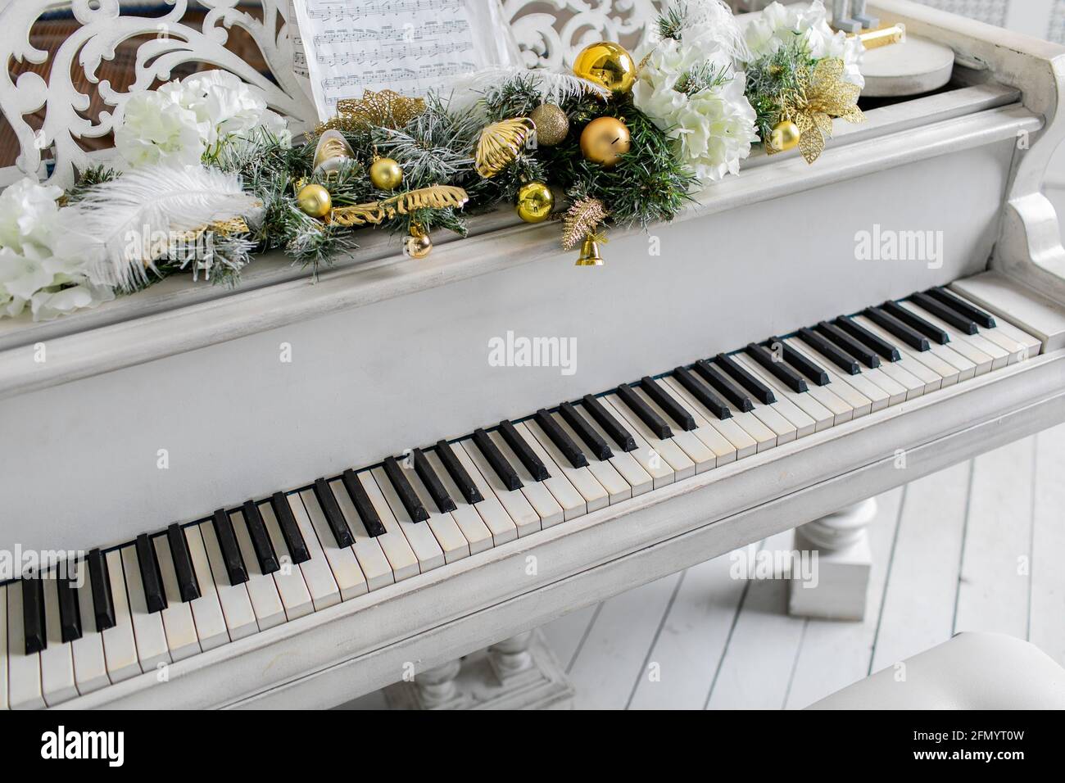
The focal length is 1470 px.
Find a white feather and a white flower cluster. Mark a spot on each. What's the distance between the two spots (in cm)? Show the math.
White feather: at (147, 217), depth ≈ 145.3 cm
White flower cluster: at (192, 119), depth ≈ 152.3 cm
Difference in the image plane ≈ 11.4 cm
Depth difference = 152.3 - 145.3 = 7.0 cm
Straight-line distance = √(difference in the image plane² + depth difference²) = √(11.4² + 7.0²) = 13.4 cm
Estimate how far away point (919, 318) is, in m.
1.894
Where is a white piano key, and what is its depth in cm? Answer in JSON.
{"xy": [121, 626], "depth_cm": 150.3}
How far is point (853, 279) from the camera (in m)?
1.910
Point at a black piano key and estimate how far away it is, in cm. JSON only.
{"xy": [100, 590], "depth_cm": 152.5}
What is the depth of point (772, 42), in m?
1.773
